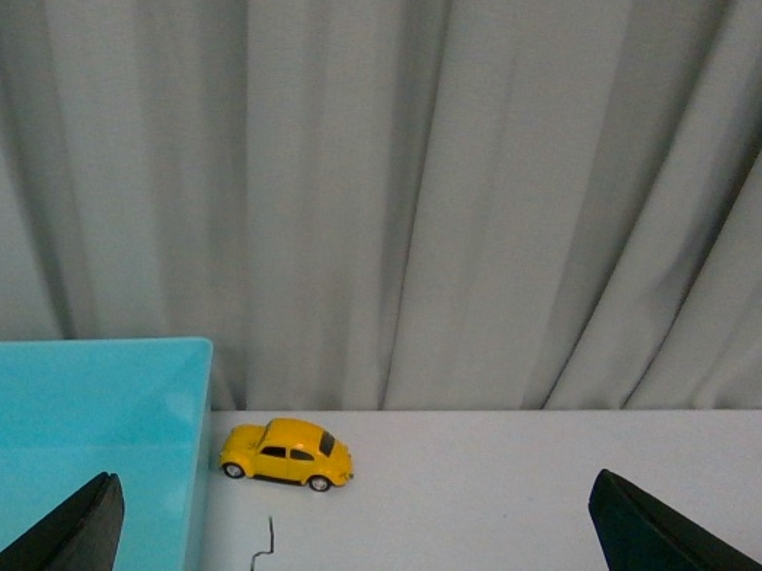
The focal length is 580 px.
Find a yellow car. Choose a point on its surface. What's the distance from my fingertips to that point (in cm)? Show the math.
Where the fingertips would meet: at (346, 477), depth ≈ 10.2 cm
Yellow car: at (287, 449), depth ≈ 44.3 cm
Forward = object depth − fingertip depth = 44.3 − 10.2 = 34.1 cm
Right of the fingertips ≈ -1.5 cm
Down from the fingertips ≈ 5.0 cm
Straight-line distance = √(forward² + right² + down²) = √(34.1² + (-1.5)² + 5.0²) = 34.5 cm
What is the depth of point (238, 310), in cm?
48.9
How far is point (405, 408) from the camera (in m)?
0.55
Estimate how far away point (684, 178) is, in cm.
41.5
